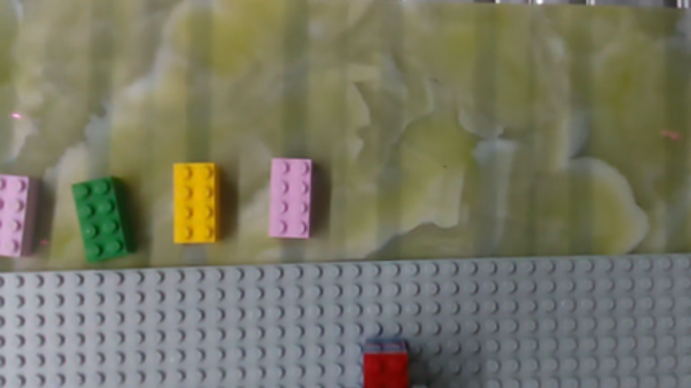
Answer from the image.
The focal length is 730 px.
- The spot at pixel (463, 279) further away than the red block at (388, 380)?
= Yes.
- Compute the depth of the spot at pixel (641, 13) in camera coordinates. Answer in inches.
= 11.7
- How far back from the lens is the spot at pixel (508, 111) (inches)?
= 11.7
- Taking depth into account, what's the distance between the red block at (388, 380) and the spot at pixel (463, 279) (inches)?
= 3.1
